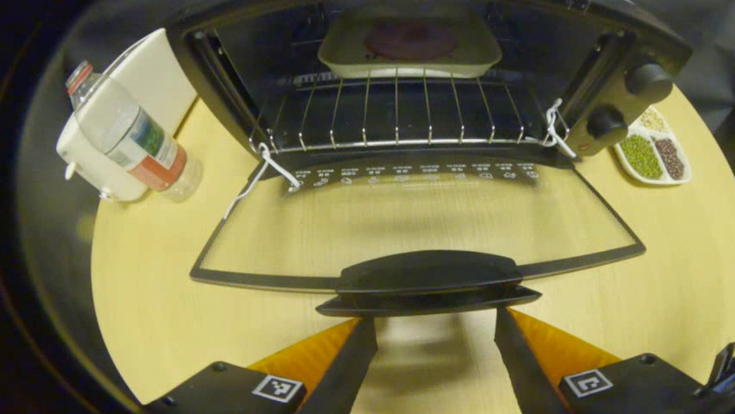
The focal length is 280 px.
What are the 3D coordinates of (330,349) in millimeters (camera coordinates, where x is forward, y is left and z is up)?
(112, 21, -74)

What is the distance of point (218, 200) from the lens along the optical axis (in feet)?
0.816

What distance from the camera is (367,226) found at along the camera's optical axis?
209 millimetres

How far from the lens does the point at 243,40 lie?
0.468 ft

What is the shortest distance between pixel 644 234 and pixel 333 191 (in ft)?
0.989

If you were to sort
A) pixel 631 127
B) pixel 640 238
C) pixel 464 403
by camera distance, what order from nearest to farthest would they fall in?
pixel 464 403, pixel 640 238, pixel 631 127

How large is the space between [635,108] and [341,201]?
25.7cm

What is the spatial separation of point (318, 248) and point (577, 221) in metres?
0.215

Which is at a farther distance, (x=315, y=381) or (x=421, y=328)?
(x=421, y=328)

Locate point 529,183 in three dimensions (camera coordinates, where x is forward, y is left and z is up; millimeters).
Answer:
(205, -137, 23)

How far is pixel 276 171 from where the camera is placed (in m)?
0.234

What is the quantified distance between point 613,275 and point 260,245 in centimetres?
29.9

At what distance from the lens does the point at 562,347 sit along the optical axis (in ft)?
0.267

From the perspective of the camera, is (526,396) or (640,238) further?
(640,238)

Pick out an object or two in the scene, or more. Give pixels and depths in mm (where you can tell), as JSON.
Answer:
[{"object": "white appliance", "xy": [143, 73]}, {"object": "open electric oven", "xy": [427, 43]}, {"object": "divided bean dish", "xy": [651, 155], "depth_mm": 184}, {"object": "water bottle", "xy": [130, 138]}]

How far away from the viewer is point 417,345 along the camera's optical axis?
167mm

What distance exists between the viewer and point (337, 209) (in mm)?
218

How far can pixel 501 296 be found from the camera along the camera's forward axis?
10.8 cm
